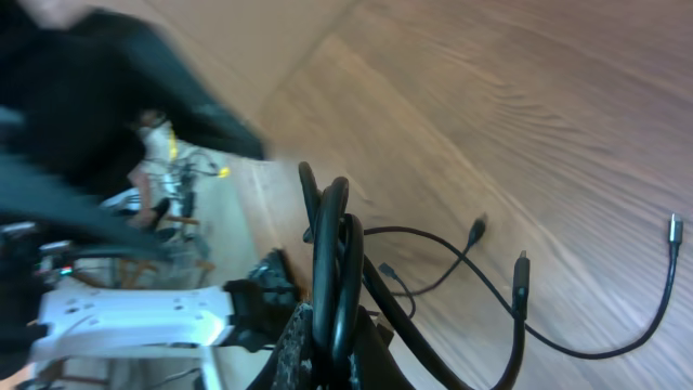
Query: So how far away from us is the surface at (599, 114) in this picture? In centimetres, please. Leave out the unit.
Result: 45.0
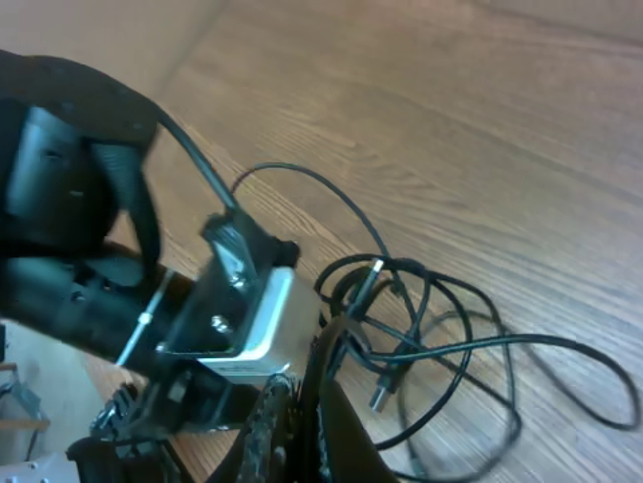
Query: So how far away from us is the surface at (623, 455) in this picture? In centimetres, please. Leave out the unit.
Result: 38.3
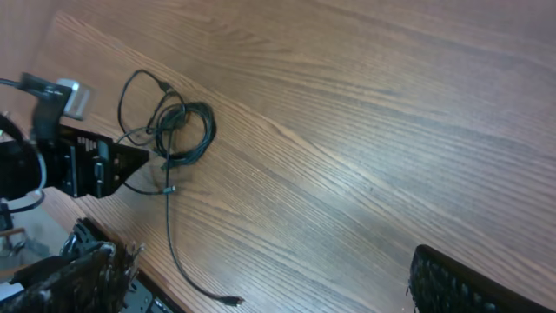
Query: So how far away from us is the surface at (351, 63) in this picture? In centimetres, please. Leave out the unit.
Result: 43.7
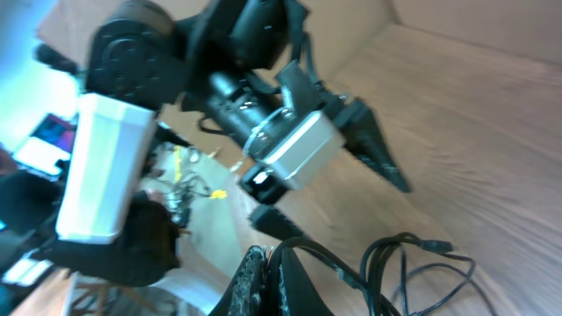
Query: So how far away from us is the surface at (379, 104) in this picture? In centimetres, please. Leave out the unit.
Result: 77.6
